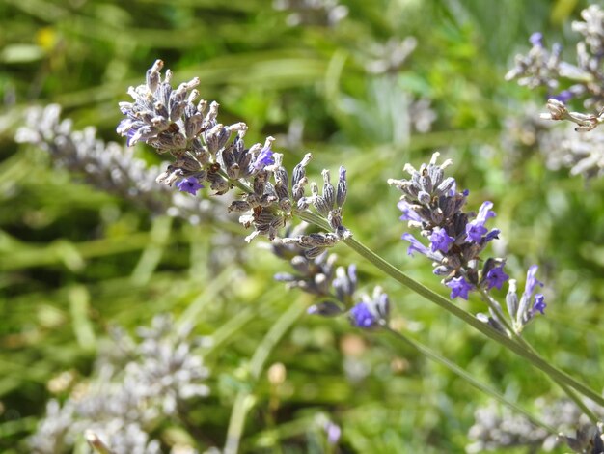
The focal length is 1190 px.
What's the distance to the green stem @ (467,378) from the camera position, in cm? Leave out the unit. 21.4
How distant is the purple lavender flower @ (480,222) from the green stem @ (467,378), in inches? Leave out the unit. 1.4
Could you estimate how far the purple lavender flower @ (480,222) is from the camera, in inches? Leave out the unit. 7.6
